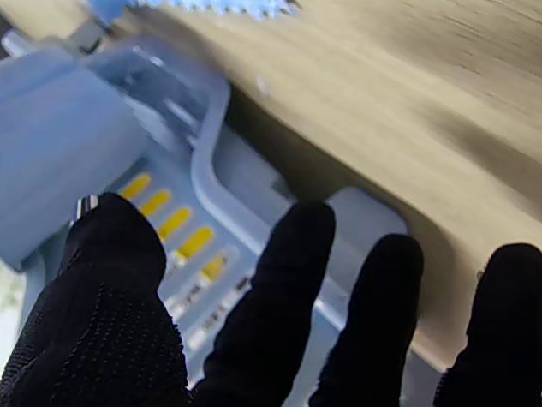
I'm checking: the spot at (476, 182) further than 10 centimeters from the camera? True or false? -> true
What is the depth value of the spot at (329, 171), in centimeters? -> 28.3 centimeters
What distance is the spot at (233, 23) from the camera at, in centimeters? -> 22.2 centimeters
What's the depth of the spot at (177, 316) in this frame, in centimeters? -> 23.7 centimeters
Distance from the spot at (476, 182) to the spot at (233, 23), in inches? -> 5.1 inches
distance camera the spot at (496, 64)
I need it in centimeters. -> 11.8 centimeters
